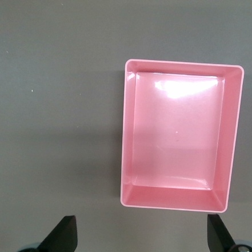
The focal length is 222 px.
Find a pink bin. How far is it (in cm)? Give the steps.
Pixel: (127, 131)
Endpoints: (123, 132), (235, 139)
Apparent span = √((235 − 123)² + (139 − 132)²) = 112 px
True span ≈ 24.4 cm
Distance from the camera = focal length × true span ÷ apparent span = 222 × 24.4 ÷ 112 = 48.4 cm
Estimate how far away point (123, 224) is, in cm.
61.7
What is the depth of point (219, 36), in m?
0.524
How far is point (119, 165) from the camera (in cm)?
58.8
